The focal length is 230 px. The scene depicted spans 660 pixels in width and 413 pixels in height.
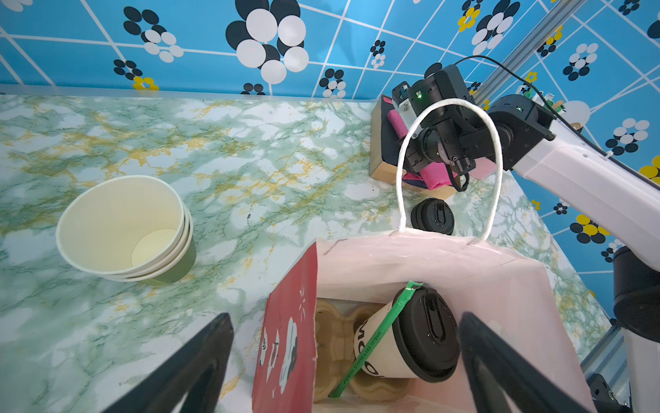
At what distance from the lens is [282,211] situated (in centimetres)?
41.4

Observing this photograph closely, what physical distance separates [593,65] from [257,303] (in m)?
0.932

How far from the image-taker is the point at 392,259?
7.96 inches

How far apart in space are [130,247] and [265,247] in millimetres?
164

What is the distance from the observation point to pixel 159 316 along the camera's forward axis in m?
0.294

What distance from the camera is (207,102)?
0.460m

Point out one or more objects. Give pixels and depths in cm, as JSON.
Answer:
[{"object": "napkin box", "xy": [382, 168], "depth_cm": 48.6}, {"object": "carrier", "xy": [335, 340], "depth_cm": 31.6}, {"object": "green straw", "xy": [376, 338], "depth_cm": 24.6}]

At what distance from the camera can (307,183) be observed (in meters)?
0.458

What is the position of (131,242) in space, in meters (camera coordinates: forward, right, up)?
(0.273, -0.253, -0.056)

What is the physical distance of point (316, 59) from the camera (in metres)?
0.521

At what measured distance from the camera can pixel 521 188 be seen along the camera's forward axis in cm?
71.5

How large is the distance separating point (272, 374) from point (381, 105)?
51.9 centimetres

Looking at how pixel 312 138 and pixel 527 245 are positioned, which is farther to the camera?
pixel 527 245

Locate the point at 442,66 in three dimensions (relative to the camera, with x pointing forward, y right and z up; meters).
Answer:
(0.673, 0.284, 0.339)

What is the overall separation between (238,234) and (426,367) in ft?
1.000

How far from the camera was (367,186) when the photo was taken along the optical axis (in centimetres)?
50.7

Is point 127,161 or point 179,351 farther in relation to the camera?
point 127,161

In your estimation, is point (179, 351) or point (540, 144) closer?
point (179, 351)
